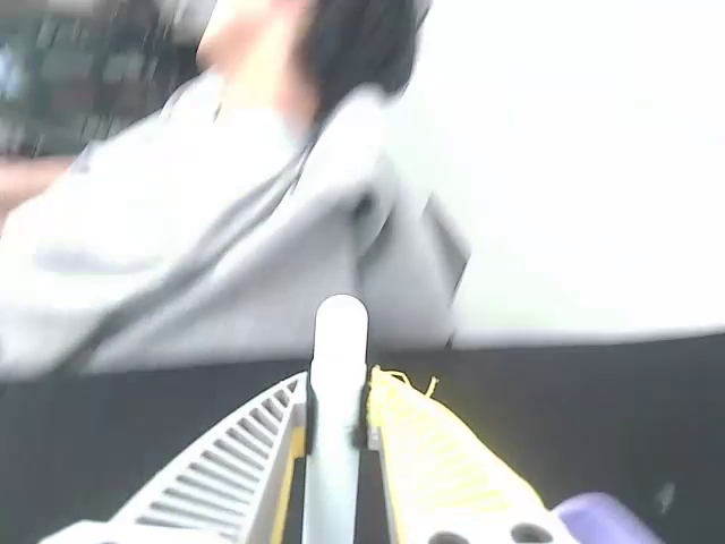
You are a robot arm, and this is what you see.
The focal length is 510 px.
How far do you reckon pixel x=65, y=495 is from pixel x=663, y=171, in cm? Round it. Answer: 79
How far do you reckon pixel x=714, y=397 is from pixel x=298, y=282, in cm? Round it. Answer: 42
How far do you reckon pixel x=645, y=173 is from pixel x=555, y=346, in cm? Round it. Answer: 39
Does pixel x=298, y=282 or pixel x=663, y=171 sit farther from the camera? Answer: pixel x=663, y=171
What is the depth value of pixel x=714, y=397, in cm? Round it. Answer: 50
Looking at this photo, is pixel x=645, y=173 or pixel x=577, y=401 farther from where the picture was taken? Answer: pixel x=645, y=173
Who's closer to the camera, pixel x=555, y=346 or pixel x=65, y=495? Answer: pixel x=65, y=495
